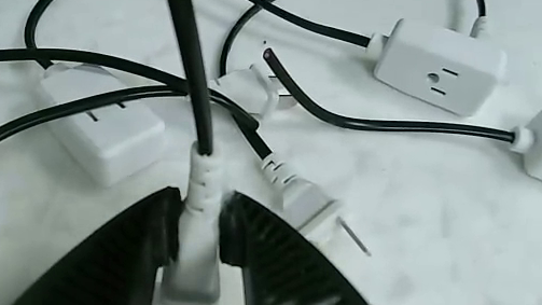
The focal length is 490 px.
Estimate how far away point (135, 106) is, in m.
0.18
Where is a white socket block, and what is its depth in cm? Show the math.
Location: (449, 69)
Opposite edges: (374, 38), (494, 86)
Span in the image = √((494 - 374)² + (86 - 38)²) = 129 px
Real span ≈ 5.4 cm
Distance = focal length · real span / span in the image = 490 · 5.4 / 129 = 20.5 cm
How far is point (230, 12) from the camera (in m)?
0.28
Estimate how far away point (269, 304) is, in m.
0.09
